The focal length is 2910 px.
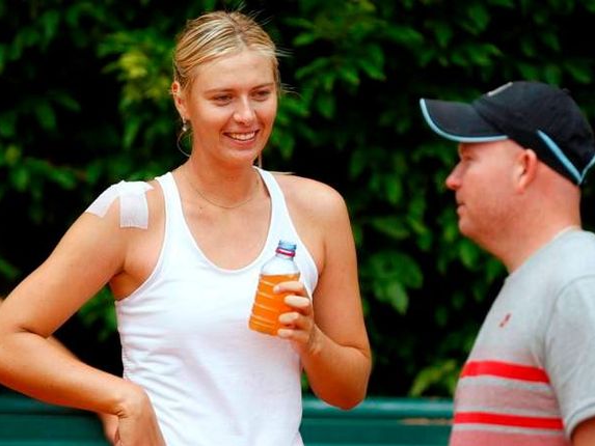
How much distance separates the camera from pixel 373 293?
30.7 feet

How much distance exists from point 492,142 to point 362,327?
164 centimetres

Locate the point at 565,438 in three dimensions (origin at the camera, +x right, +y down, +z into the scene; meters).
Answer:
(0.42, 0.34, 4.54)

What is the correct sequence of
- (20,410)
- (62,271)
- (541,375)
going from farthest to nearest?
(20,410) > (62,271) > (541,375)

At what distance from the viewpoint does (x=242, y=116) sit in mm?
6067

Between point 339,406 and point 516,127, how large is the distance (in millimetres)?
1819

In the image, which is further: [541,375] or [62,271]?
[62,271]

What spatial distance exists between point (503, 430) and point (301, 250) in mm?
1601

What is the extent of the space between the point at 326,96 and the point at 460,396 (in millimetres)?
4398

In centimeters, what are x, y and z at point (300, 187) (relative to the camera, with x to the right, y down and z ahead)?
(1, -8, 645)

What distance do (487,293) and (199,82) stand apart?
11.8ft

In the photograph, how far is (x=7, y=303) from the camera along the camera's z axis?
5.99 meters

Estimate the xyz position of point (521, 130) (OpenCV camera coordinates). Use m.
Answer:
(0.37, -0.15, 4.82)

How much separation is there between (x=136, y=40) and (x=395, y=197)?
0.95m

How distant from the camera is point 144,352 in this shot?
6.01m

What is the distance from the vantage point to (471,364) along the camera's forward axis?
477 centimetres

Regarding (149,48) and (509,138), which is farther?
(149,48)

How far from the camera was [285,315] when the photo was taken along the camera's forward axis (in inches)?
220

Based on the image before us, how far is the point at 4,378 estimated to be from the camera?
6.00m

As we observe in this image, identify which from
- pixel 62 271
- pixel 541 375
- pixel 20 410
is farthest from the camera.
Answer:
pixel 20 410

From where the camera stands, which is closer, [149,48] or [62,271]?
[62,271]

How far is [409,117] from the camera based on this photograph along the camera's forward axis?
9.37 meters

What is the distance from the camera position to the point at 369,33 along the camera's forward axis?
29.6ft
